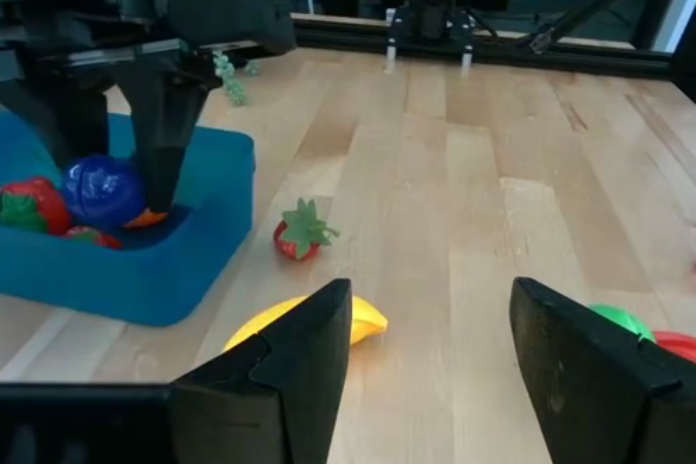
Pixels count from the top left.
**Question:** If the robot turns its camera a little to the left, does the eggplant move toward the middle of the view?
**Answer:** yes

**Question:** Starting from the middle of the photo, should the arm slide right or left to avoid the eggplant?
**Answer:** right

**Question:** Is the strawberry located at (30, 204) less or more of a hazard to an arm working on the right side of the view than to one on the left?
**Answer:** less

